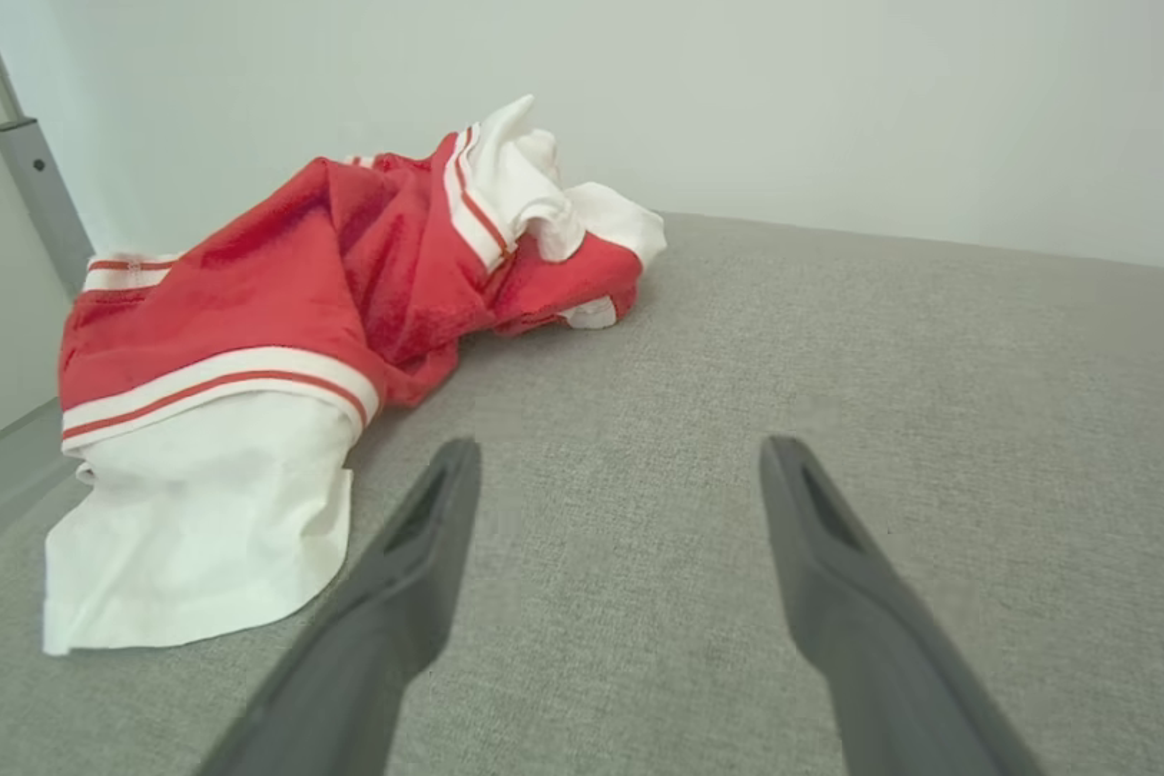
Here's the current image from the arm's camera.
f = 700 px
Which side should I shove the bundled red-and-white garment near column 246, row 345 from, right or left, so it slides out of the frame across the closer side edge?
right
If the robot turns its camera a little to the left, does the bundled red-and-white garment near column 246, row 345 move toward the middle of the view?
yes
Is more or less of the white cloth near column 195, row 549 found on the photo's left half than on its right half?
more
